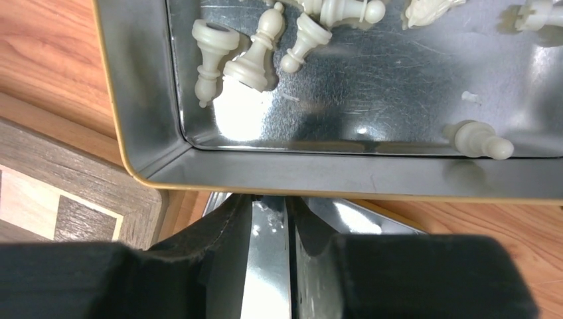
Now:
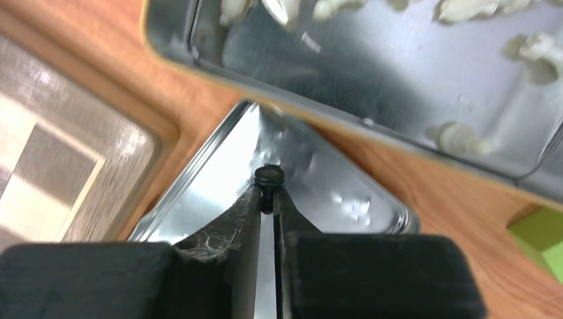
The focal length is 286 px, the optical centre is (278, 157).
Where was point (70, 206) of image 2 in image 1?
hidden
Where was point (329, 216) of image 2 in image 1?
hidden
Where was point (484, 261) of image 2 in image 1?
[542, 249]
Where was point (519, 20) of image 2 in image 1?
out of view
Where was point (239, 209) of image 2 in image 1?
on the gripper
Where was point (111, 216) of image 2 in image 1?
hidden
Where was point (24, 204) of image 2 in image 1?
hidden
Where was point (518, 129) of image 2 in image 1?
[548, 98]
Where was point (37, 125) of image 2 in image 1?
[61, 196]
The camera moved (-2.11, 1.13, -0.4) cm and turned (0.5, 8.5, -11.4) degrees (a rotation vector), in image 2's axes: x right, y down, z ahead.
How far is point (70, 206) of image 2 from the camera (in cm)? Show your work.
Same point in image 1: hidden, so can't triangulate
Estimated depth: about 13.8 cm
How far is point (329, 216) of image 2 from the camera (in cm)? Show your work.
Same point in image 1: hidden, so can't triangulate
Estimated depth: about 16.1 cm
